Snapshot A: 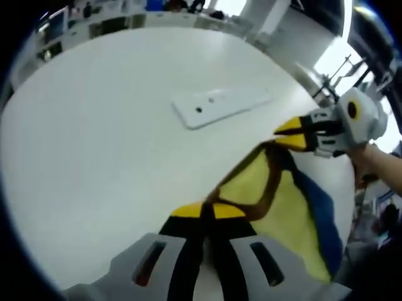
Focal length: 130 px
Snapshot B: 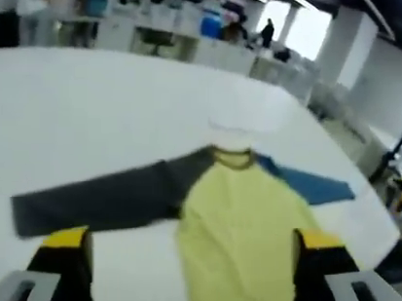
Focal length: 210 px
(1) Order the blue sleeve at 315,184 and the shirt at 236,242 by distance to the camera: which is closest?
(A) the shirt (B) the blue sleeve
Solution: A
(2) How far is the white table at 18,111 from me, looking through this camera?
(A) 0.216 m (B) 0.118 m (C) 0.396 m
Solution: C
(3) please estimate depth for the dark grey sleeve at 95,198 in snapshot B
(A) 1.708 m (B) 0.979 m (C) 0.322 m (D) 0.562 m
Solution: C
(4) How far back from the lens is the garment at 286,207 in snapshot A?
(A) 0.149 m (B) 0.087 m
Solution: A
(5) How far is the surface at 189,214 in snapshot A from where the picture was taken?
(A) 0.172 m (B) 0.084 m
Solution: B
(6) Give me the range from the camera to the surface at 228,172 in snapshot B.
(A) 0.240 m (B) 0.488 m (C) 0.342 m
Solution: B
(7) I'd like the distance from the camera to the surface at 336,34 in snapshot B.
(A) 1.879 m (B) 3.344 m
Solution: B
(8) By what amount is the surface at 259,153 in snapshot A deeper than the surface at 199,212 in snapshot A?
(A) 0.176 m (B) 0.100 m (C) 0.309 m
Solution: B
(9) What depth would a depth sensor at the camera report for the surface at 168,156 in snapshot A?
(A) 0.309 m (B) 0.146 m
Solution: B
